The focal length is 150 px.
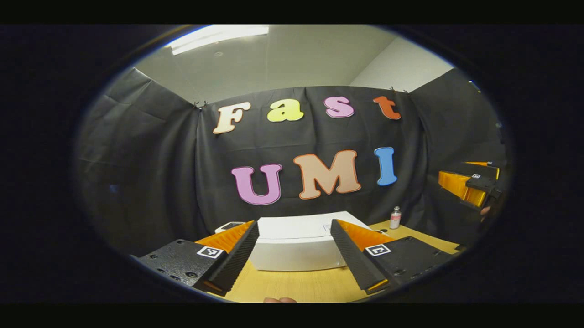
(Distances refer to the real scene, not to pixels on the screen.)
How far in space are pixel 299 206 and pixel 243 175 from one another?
1.257 ft

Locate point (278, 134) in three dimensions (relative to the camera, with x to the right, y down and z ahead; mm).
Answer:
(-80, -222, 851)

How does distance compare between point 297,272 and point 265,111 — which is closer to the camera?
point 297,272

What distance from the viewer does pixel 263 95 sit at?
2.907 ft

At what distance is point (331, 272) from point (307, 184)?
53.6 cm

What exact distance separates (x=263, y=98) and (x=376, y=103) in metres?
0.81

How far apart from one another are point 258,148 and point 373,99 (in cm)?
91.9

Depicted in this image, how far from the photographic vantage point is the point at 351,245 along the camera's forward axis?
0.294 feet

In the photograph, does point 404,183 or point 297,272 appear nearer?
point 297,272

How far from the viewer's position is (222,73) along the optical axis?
1.29m

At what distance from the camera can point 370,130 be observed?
811mm

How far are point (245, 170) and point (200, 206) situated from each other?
460 mm

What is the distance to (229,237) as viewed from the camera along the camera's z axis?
107mm

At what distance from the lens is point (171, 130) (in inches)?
26.46

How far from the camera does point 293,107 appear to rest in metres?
0.87

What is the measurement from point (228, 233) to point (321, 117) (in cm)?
90.1

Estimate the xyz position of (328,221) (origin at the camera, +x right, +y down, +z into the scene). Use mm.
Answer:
(144, 249, 528)

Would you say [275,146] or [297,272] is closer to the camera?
[297,272]

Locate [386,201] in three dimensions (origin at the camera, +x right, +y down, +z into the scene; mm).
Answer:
(618, 259, 779)

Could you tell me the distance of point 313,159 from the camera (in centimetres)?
81.0

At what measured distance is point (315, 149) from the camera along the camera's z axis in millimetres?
833
